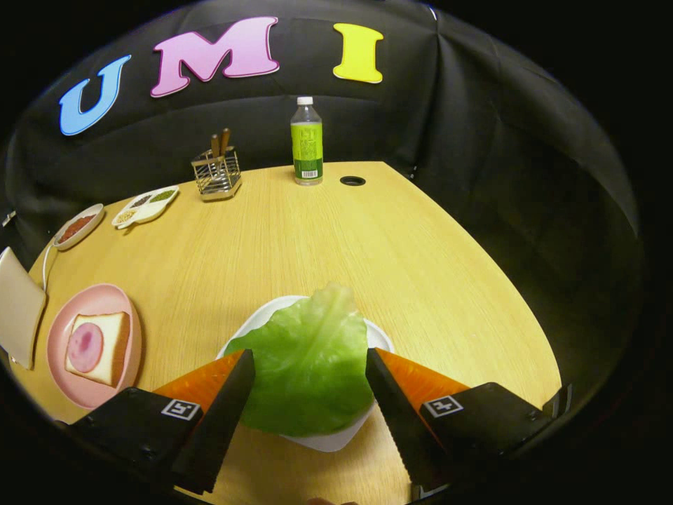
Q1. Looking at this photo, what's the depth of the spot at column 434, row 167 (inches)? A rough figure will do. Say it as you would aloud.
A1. Thirty inches

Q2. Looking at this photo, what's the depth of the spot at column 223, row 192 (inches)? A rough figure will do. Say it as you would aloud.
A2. Sixteen inches

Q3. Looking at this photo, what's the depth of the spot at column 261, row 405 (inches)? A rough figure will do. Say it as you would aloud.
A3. Four inches

